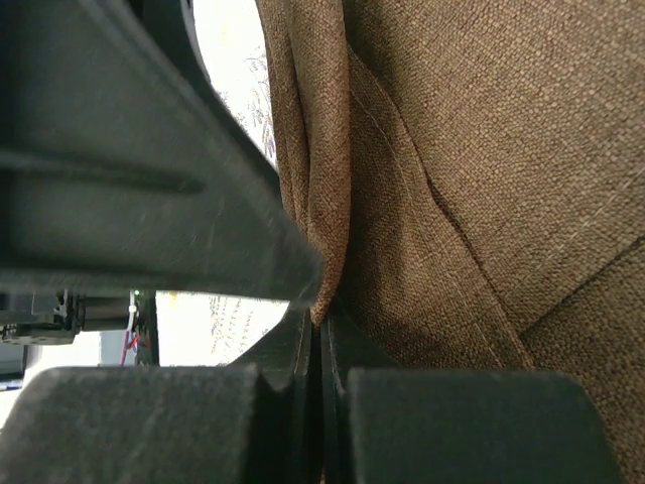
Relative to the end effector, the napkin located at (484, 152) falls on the right.
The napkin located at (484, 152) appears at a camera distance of 11 cm.
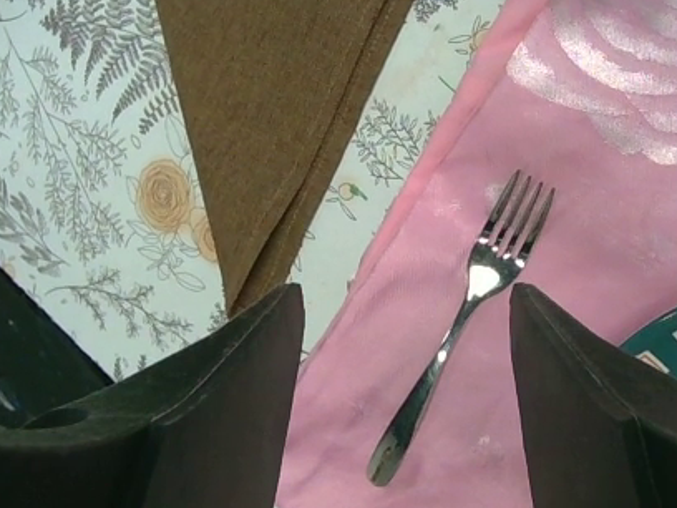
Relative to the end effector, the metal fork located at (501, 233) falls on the right.
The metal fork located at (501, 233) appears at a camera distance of 28 cm.
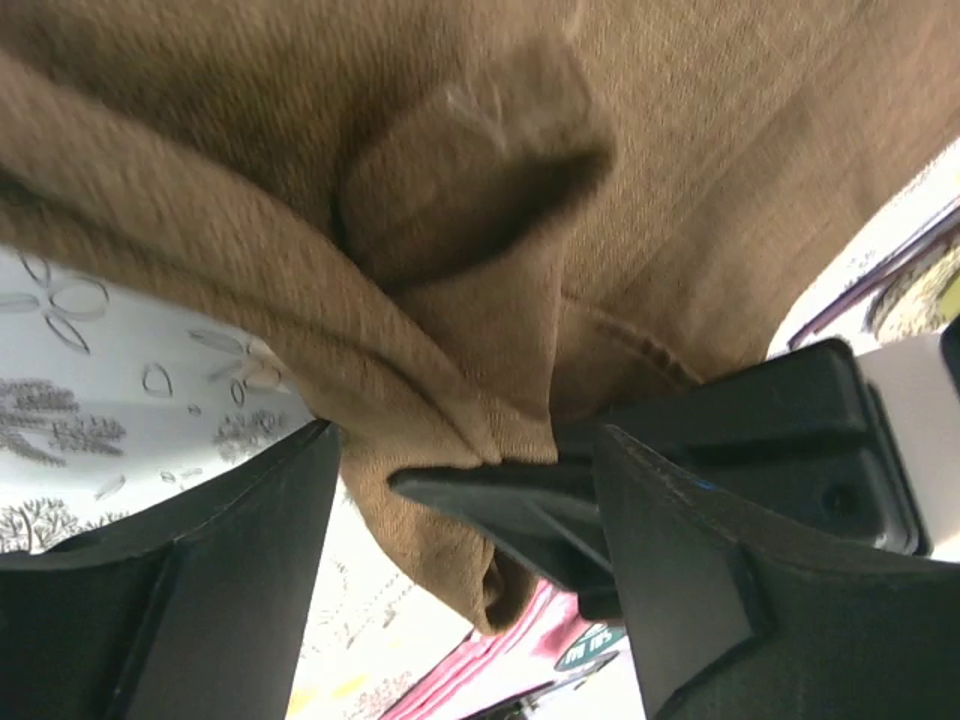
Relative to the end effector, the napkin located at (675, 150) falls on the right.
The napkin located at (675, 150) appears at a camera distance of 15 cm.
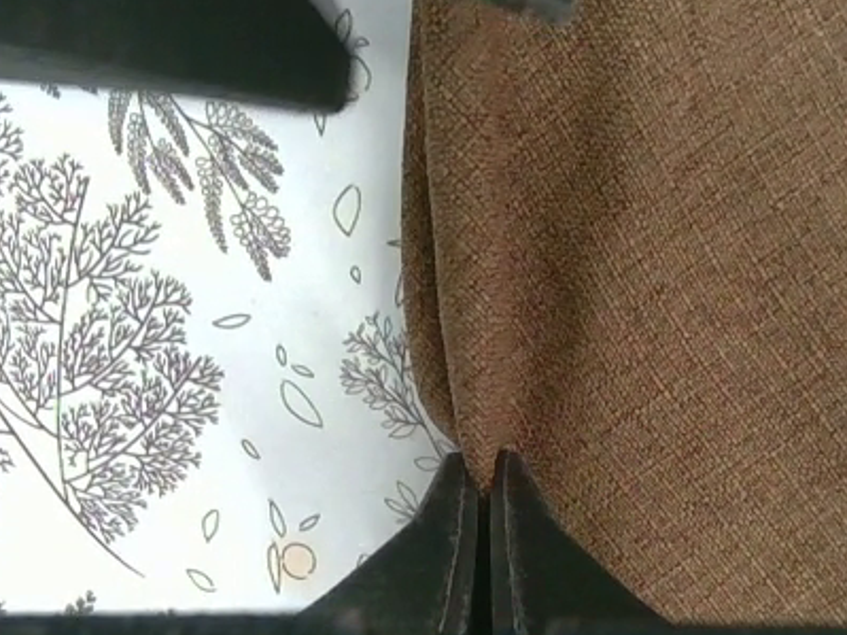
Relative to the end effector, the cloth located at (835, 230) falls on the right.
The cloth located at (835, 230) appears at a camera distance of 15 cm.
